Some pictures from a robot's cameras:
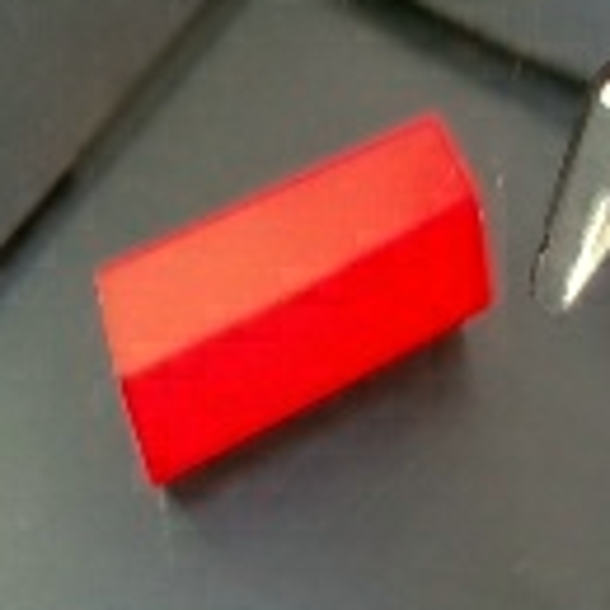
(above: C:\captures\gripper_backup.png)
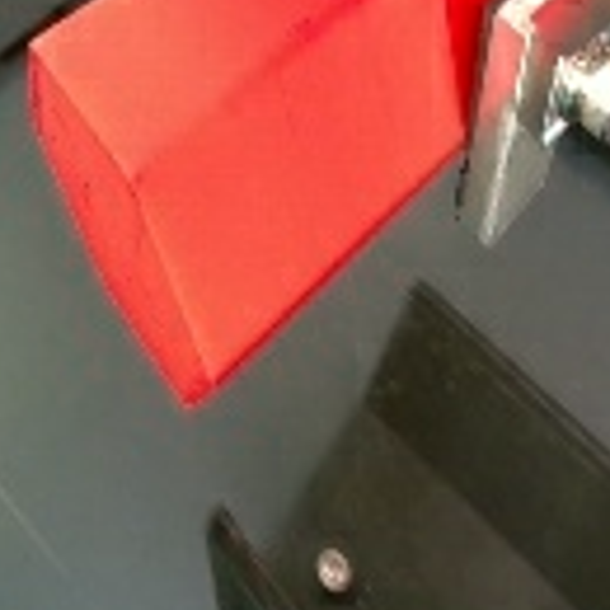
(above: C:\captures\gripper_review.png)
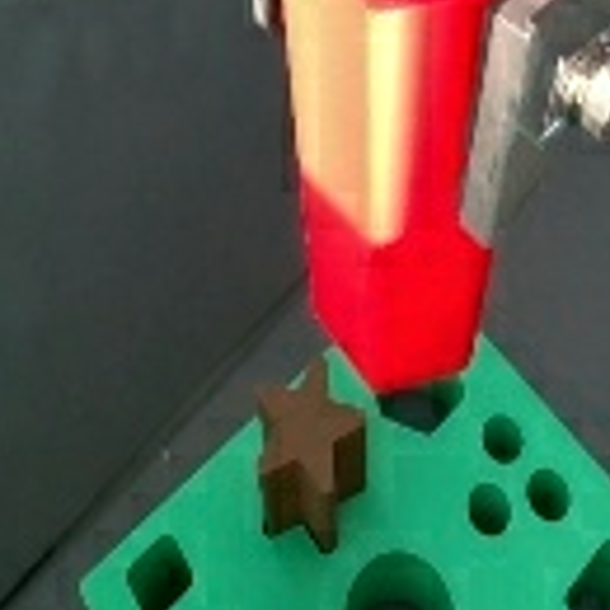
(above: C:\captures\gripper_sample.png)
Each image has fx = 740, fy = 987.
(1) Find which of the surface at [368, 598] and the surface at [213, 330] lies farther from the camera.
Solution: The surface at [213, 330]
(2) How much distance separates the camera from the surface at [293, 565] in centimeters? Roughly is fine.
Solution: 37cm
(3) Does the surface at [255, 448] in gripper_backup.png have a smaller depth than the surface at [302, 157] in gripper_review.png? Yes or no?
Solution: No
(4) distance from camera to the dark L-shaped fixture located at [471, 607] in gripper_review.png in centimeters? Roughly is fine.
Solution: 25cm
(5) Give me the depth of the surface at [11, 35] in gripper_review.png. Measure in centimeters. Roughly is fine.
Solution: 34cm
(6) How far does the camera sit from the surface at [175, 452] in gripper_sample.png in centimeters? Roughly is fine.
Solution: 45cm
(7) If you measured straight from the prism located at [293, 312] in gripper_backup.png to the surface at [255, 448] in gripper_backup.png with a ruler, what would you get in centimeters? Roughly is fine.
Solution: 4cm
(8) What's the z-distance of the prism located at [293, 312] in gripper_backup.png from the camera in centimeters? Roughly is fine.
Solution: 19cm
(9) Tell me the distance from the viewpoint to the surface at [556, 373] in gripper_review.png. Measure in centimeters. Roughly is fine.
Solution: 29cm
